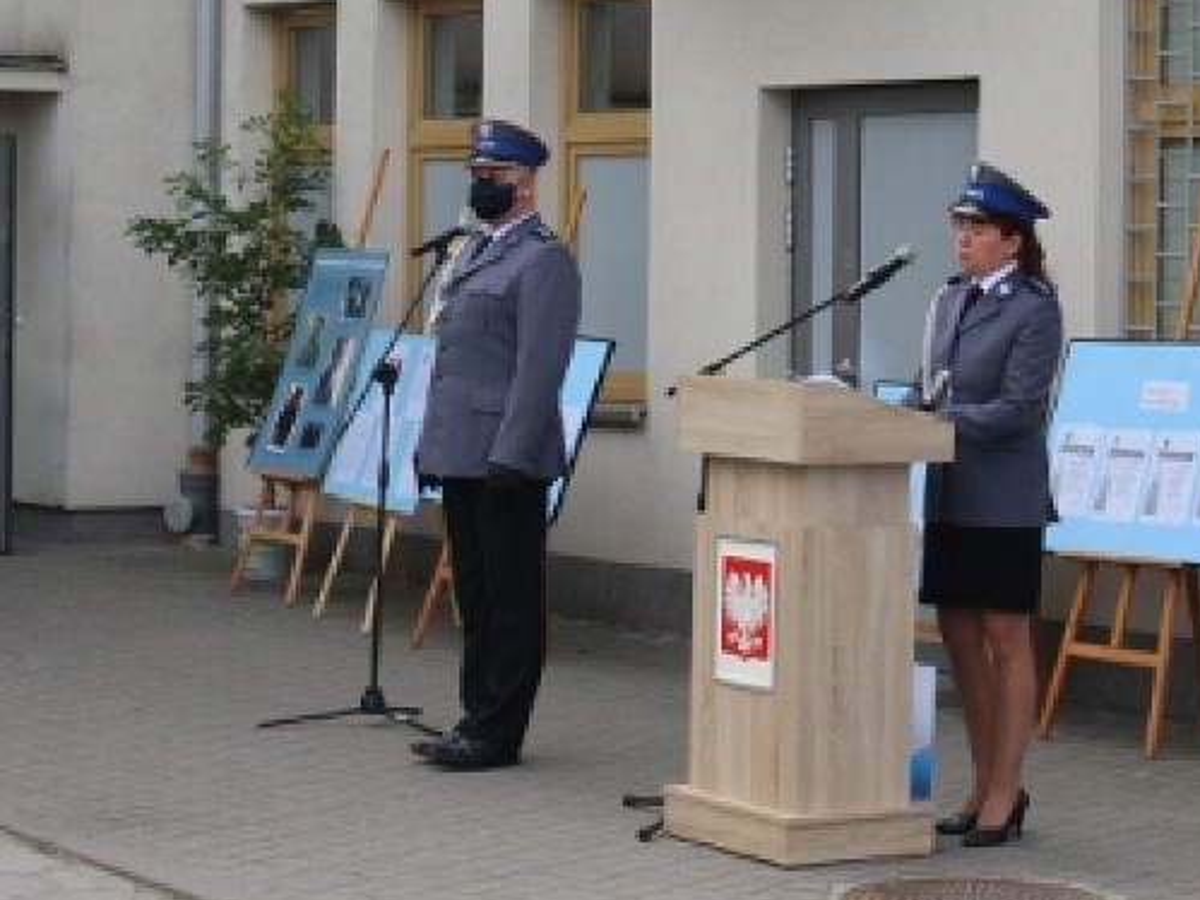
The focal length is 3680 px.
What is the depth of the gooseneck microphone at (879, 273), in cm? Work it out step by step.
Edges: (845, 302), (915, 249)
Actual size across the line of sight ≈ 22.7 cm
Size in the image = √((915 - 845)² + (302 - 249)²) = 88 px
Depth = focal length × actual size / size in the image = 3680 × 22.7 / 88 = 949.3 cm
